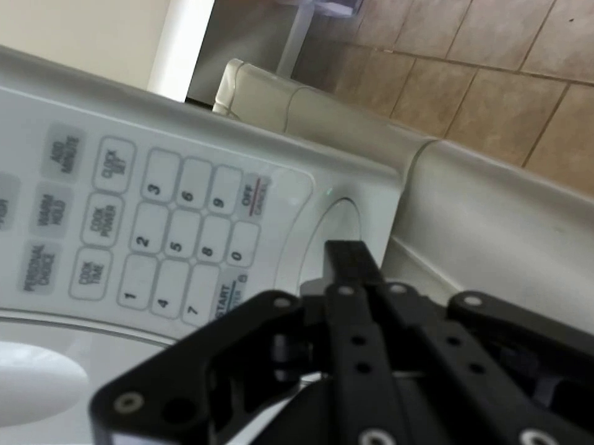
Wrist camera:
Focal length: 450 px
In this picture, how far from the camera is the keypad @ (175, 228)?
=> around 15.8 cm
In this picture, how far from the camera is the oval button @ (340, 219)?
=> around 19.2 cm
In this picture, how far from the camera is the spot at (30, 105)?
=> around 13.0 cm
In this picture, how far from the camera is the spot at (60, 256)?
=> around 14.1 cm
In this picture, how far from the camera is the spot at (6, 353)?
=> around 13.8 cm
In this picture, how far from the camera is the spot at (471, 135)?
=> around 148.6 cm
